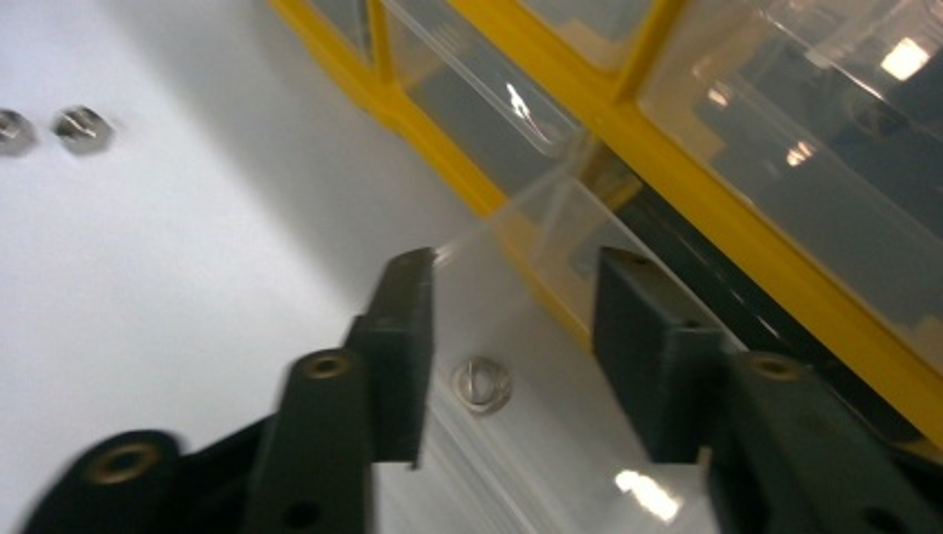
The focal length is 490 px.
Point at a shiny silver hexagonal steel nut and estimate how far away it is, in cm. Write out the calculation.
Location: (83, 130)
Opposite edges: (67, 147), (98, 115)
Size in the image = √((98 − 67)² + (147 − 115)²) = 45 px
True size ≈ 2.4 cm
Depth = focal length × true size / size in the image = 490 × 2.4 / 45 = 26.1 cm
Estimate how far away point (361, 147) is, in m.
0.266
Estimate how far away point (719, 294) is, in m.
0.209
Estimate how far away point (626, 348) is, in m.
0.090
